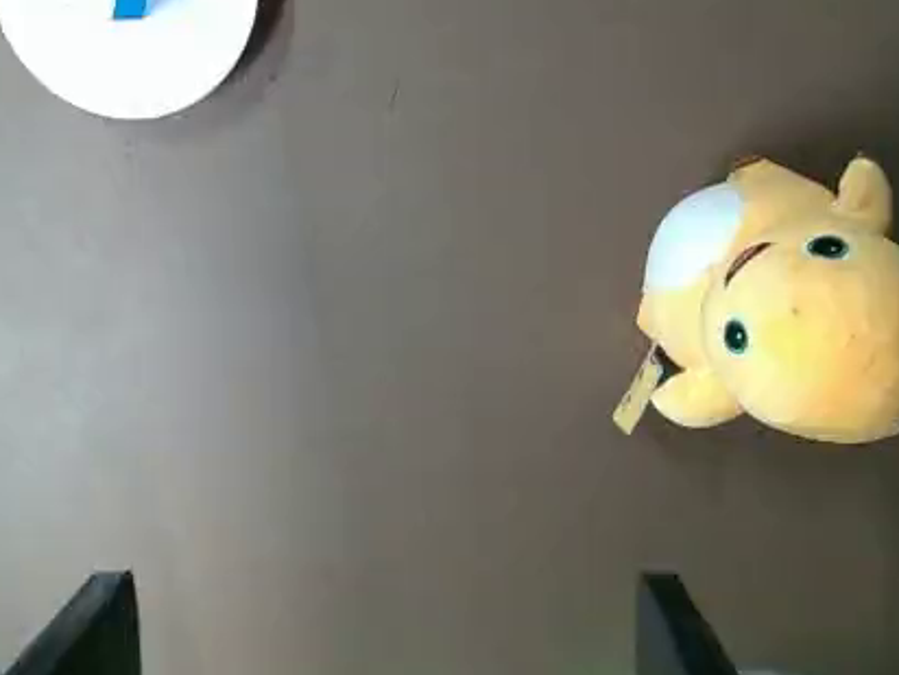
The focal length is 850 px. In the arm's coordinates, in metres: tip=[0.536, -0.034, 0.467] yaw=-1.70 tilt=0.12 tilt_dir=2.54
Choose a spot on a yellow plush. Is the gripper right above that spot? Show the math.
Yellow plush: at (799, 326)
Going straight down, the gripper lands at: (465, 218)
Offset right in the image ≈ 0.162 m
Offset up in the image ≈ -0.021 m
Image right, in the arm's axes = (cos(yaw), sin(yaw)) = (cos(-1.70), sin(-1.70)) = (-0.129, -0.992)
Image up, in the arm's axes = (-sin(yaw), cos(yaw)) = (0.992, -0.129)
Move = offset right × image right + offset up × image up = 0.162 × (-0.129, -0.992) + (-0.021) × (0.992, -0.129) = (-0.042, -0.158) m
Goal = tip + move = (0.536, -0.034) + (-0.042, -0.158) = (0.494, -0.192) m
Length of the move = √((-0.042)² + (-0.158)²) = 0.163 m
Lined up (within 0.02 m)? 0.163 ≥ 0.02, so no
